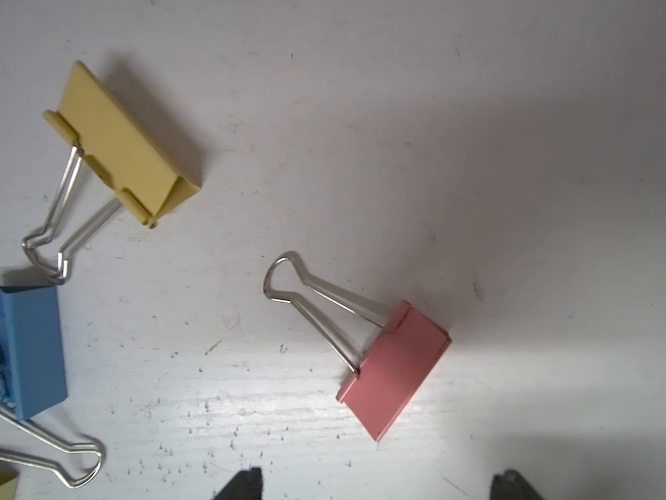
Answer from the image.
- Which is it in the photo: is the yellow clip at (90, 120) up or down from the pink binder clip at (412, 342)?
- Up.
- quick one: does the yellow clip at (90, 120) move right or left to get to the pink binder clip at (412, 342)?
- Right.
